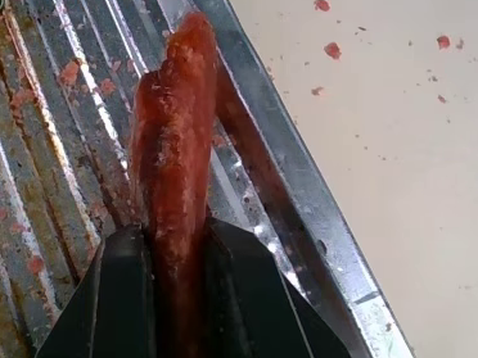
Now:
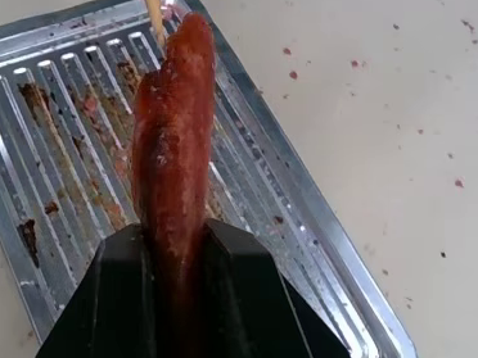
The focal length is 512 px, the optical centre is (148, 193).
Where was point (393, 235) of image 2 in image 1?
out of view
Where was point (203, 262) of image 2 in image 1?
on the gripper
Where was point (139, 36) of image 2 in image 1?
out of view
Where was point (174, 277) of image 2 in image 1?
on the gripper
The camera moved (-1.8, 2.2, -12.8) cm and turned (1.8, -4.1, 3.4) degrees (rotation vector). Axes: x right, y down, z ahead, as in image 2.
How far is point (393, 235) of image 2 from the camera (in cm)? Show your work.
Match in image 1: out of view, so can't triangulate
Estimated depth ≈ 23.9 cm
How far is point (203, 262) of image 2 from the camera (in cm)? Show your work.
Match in image 1: it moves with the camera, so can't triangulate
Estimated depth ≈ 8.6 cm
